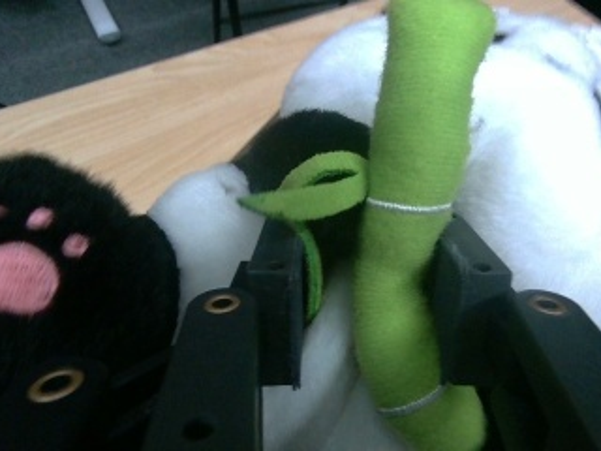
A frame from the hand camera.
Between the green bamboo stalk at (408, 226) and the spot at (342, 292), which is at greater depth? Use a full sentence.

Looking at the green bamboo stalk at (408, 226) and the spot at (342, 292), the one further back is the spot at (342, 292).

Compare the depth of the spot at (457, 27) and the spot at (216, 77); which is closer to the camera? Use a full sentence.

Measured from the camera, the closer of the spot at (457, 27) and the spot at (216, 77) is the spot at (457, 27).

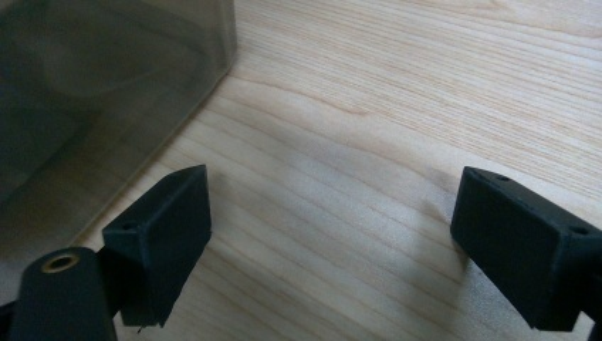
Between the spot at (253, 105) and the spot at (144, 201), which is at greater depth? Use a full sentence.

Looking at the spot at (253, 105) and the spot at (144, 201), the one further back is the spot at (253, 105).

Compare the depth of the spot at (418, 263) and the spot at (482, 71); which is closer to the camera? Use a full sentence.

Measured from the camera, the closer of the spot at (418, 263) and the spot at (482, 71) is the spot at (418, 263).

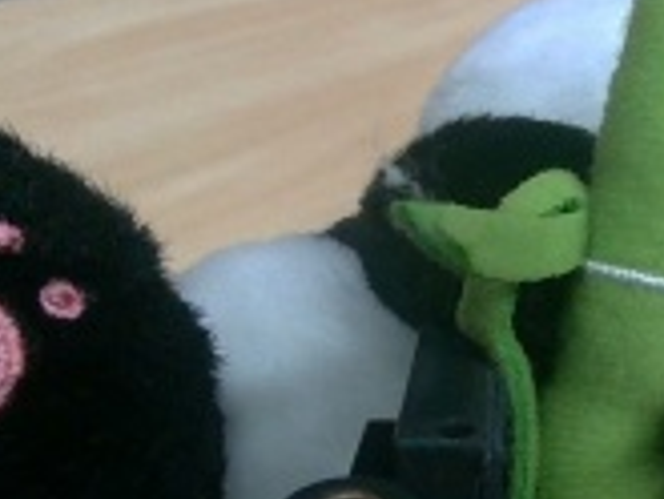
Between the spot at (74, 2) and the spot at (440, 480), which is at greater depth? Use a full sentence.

Looking at the spot at (74, 2) and the spot at (440, 480), the one further back is the spot at (74, 2).

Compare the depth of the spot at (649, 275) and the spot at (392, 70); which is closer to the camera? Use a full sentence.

Measured from the camera, the closer of the spot at (649, 275) and the spot at (392, 70) is the spot at (649, 275).

